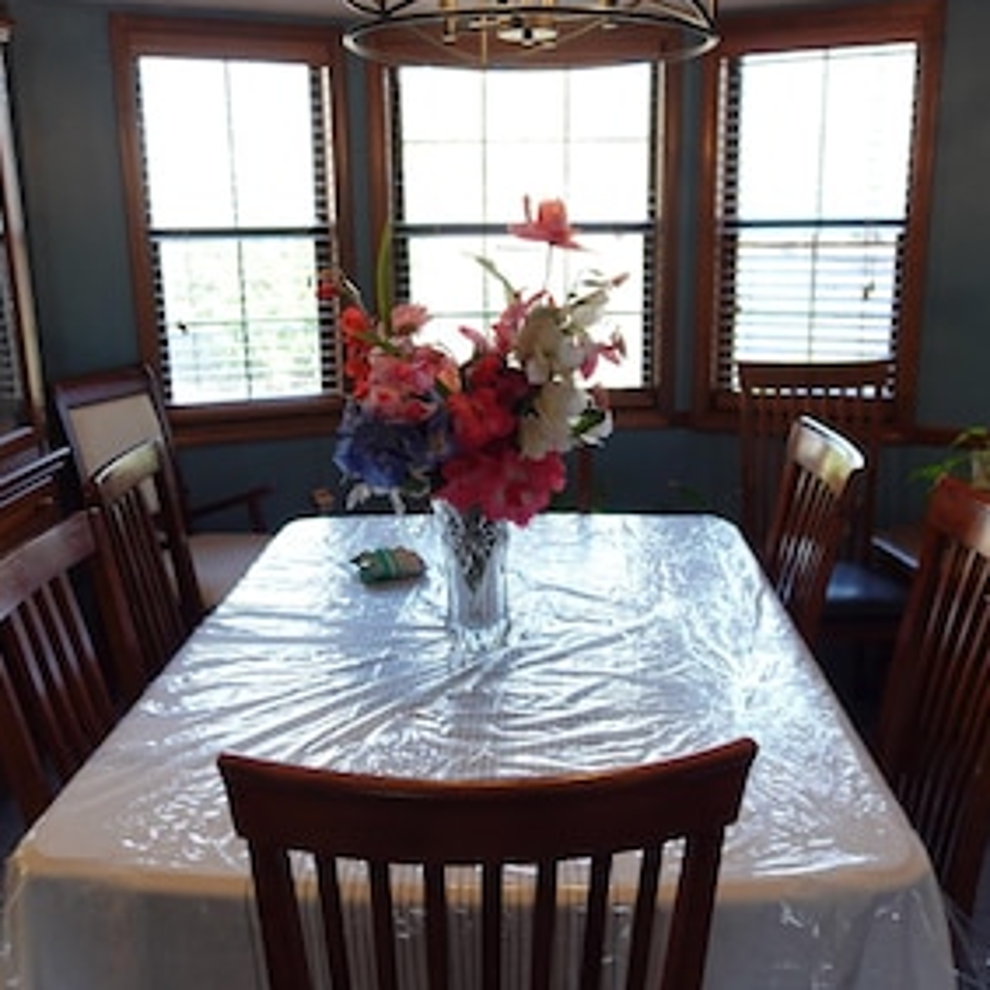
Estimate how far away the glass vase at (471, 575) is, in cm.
175.6
